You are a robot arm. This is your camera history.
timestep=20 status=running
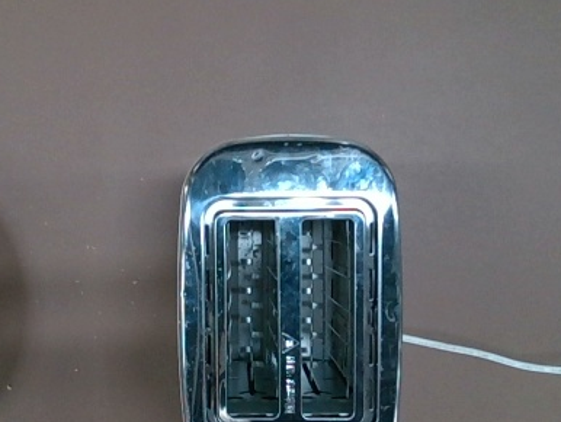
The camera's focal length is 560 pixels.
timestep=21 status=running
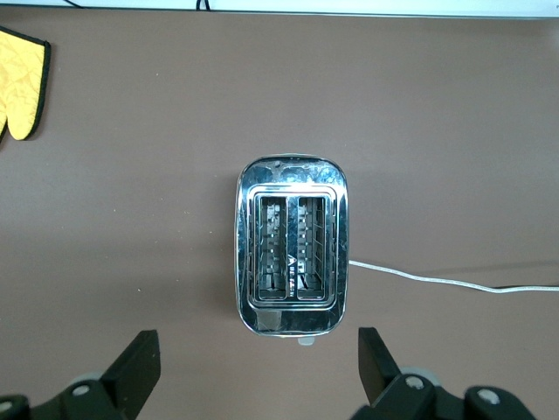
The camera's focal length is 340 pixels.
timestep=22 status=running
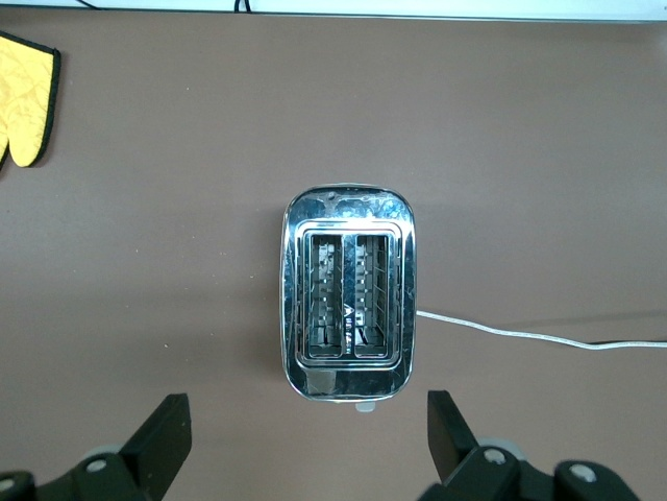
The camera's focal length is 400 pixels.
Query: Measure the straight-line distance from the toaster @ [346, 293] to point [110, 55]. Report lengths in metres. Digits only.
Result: 0.524
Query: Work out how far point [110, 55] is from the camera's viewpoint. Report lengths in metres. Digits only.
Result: 0.616
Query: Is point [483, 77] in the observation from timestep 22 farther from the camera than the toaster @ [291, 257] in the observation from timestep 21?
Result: Yes.
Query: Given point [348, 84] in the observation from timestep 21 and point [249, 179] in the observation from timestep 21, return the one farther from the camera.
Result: point [348, 84] in the observation from timestep 21
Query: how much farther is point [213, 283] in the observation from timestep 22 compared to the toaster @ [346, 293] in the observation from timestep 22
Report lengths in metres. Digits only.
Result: 0.166
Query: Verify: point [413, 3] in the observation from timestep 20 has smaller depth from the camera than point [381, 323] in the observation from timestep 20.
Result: No.
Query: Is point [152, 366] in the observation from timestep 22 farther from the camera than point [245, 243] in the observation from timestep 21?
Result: Yes.
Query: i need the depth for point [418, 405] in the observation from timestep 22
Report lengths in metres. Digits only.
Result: 0.648
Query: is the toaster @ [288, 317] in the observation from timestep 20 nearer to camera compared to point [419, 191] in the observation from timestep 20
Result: Yes.
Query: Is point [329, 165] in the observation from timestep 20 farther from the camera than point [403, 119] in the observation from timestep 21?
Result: No.
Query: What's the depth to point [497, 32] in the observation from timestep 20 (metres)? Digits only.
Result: 0.588
